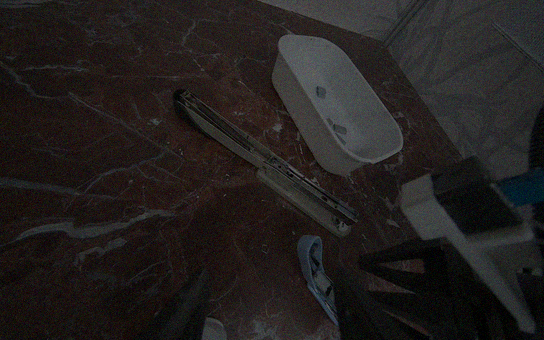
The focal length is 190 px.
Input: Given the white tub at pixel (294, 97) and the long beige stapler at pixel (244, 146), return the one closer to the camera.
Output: long beige stapler
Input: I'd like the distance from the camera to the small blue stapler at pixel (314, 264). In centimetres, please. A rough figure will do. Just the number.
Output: 22
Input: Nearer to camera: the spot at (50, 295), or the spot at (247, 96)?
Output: spot at (50, 295)
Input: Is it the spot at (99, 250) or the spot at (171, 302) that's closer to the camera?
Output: spot at (171, 302)
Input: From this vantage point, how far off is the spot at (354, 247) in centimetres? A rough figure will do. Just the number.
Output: 27
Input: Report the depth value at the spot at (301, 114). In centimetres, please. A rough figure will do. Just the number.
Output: 30
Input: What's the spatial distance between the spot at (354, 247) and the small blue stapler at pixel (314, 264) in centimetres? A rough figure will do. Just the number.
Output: 9
